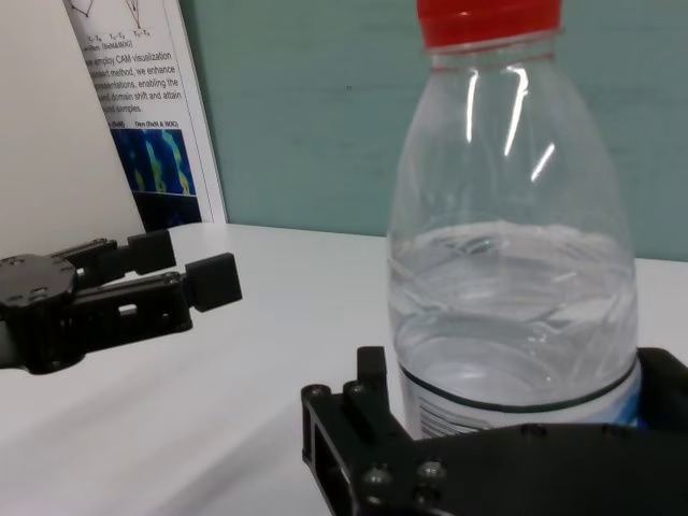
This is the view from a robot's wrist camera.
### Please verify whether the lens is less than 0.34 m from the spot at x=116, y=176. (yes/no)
No

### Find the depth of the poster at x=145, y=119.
0.838 m

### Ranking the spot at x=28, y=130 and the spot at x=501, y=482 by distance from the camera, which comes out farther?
The spot at x=28, y=130

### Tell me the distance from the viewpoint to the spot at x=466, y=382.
0.157 m

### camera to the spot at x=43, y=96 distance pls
0.775 m

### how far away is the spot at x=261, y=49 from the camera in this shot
0.713 m

